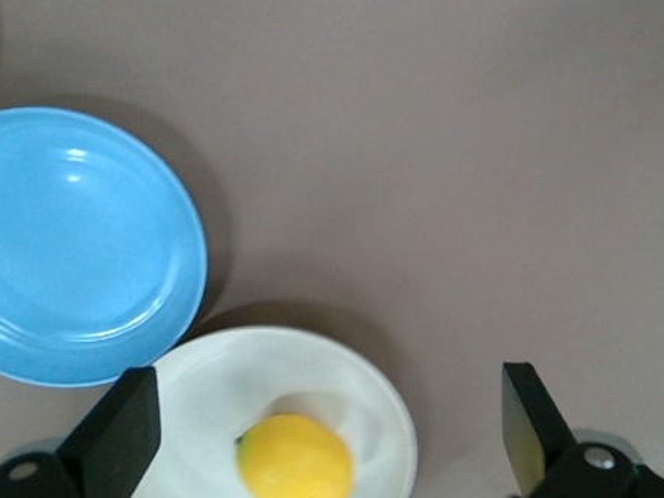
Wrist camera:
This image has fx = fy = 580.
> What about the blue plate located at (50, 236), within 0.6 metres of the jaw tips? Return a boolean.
true
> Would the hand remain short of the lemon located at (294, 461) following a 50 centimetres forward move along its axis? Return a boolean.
false
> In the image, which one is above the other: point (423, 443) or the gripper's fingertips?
the gripper's fingertips
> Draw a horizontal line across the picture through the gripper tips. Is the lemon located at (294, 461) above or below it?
below
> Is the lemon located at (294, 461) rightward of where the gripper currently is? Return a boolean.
false
